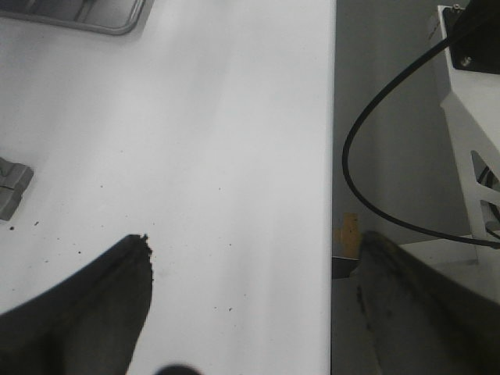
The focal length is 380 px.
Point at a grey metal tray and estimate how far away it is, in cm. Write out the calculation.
Location: (113, 17)
Edge pixels: (8, 17), (137, 17)
Size in pixels = 137 - 8 = 129 px
Physical size ≈ 11.0 cm
Depth = focal length · physical size / size in pixels = 380 · 11.0 / 129 = 32.4 cm
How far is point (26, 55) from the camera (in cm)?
32.2
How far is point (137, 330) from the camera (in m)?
0.10
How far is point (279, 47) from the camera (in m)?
0.35
